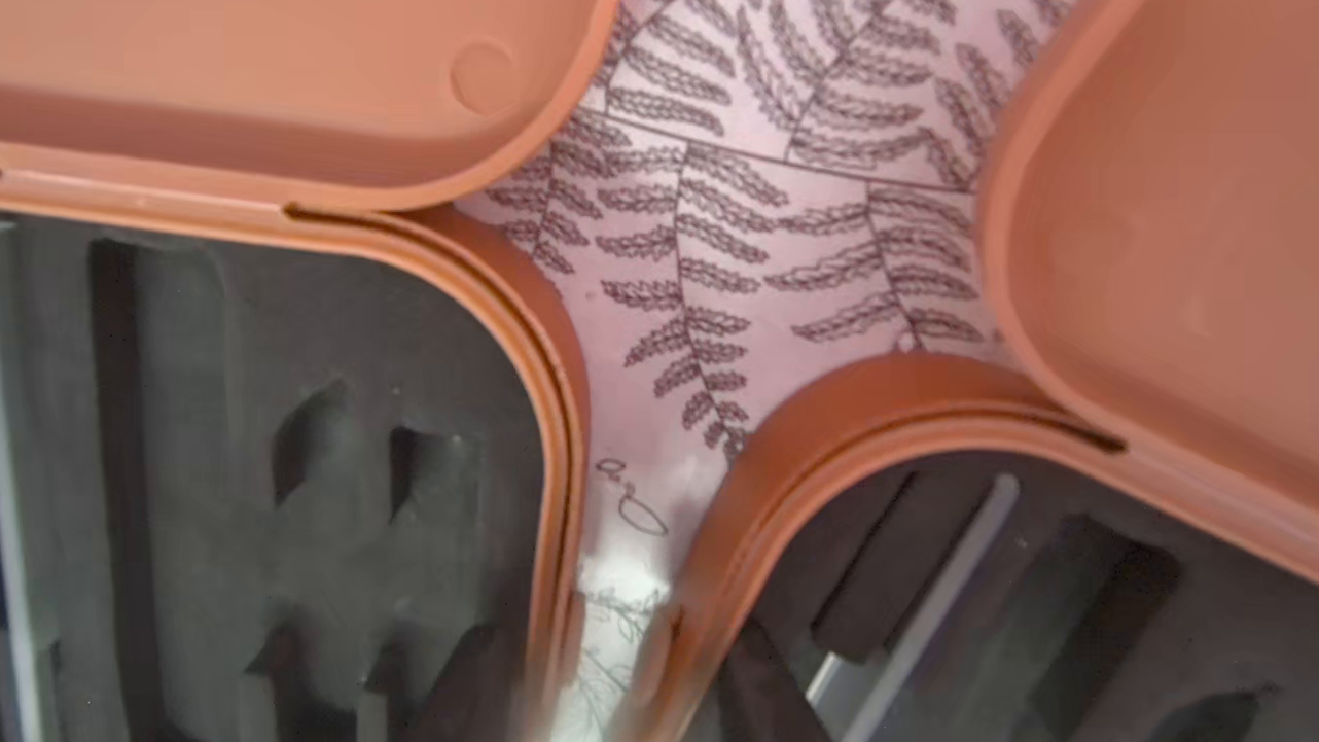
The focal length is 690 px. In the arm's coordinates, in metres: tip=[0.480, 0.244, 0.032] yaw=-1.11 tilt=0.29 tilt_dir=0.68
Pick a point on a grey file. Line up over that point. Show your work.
Grey file: pixel (4, 474)
Where the gripper would land: (618, 594)
Gap right in the picture ≈ -0.084 m
Gap up in the picture ≈ 0.025 m
Picture right, in the arm's axes = (cos(yaw), sin(yaw)) = (cos(-1.11), sin(-1.11)) = (0.445, -0.896)
Picture up, in the arm's axes = (-sin(yaw), cos(yaw)) = (0.896, 0.445)
Move = gap right × picture right + gap up × picture up = -0.084 × (0.445, -0.896) + 0.025 × (0.896, 0.445) = (-0.015, 0.086) m
Goal = tip + move = (0.480, 0.244) + (-0.015, 0.086) = (0.465, 0.330) m
Distance to move = √((-0.015)² + 0.086²) = 0.087 m
Already lined up (within 0.02 m)? 0.087 ≥ 0.02, so no
